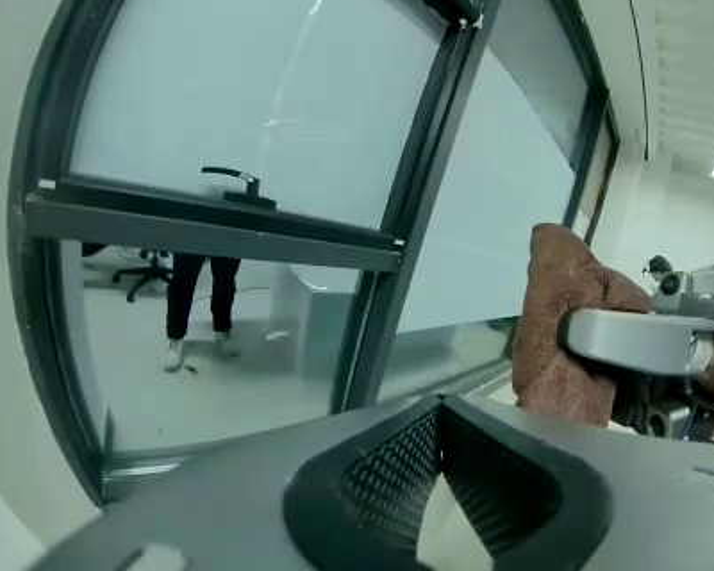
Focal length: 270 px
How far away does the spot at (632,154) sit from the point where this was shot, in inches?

Its depth is about 67.4 in.

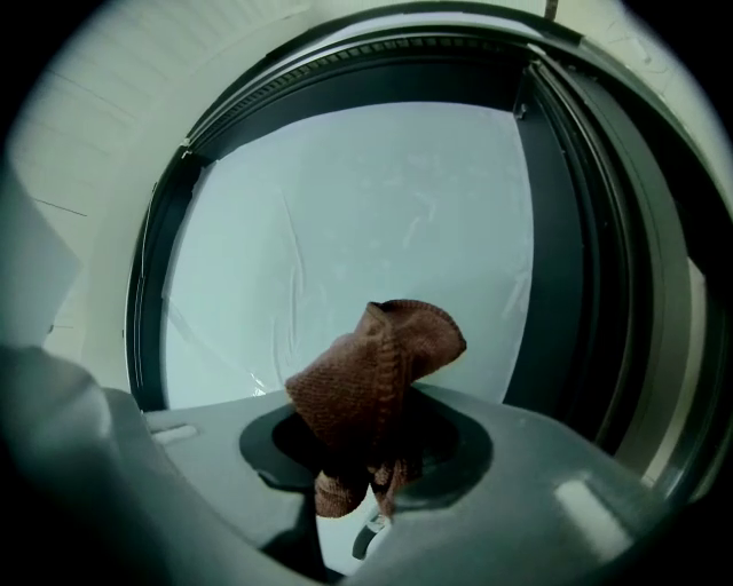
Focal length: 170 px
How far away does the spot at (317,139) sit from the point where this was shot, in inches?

Its depth is about 7.5 in.

